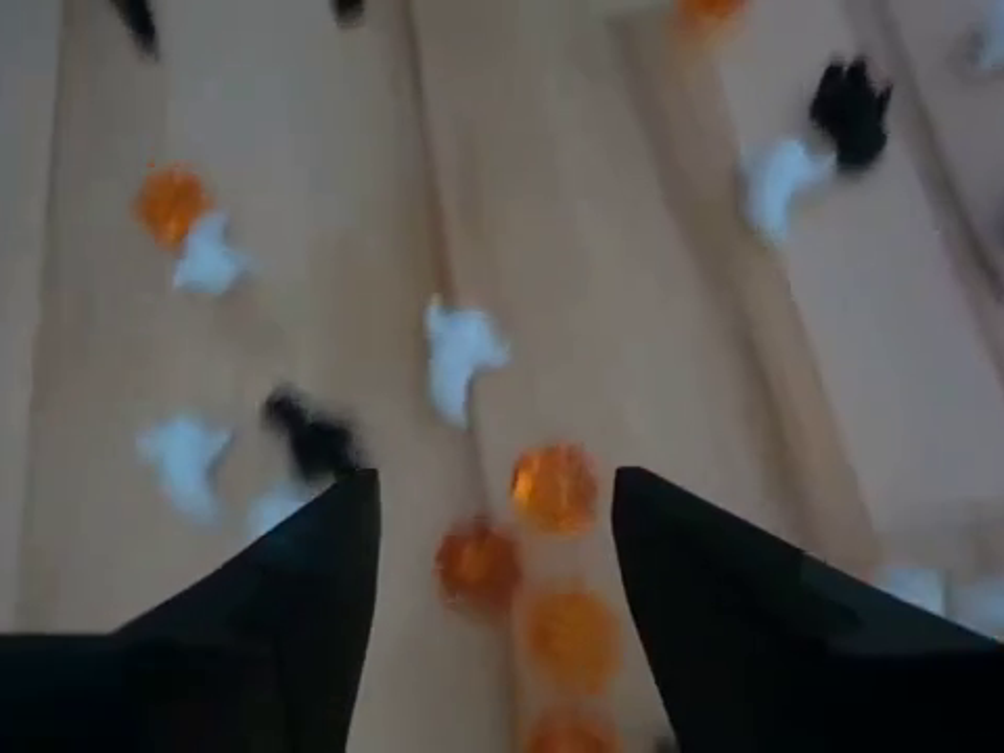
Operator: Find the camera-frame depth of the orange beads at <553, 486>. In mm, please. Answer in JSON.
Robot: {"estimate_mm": 172}
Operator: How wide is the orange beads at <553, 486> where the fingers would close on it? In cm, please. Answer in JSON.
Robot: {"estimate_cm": 2.2}
